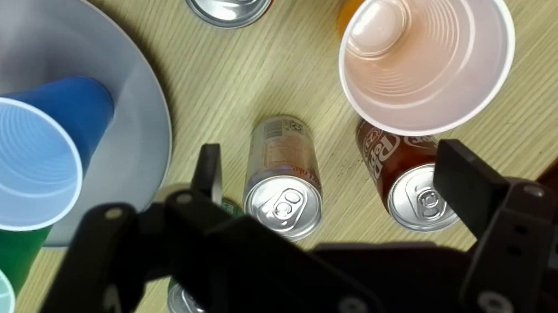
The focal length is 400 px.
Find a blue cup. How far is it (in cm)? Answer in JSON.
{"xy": [16, 140], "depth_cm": 31.2}
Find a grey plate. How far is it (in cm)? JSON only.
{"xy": [57, 39], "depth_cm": 34.3}
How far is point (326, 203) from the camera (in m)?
0.397
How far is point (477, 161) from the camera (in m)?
0.138
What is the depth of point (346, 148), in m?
0.373
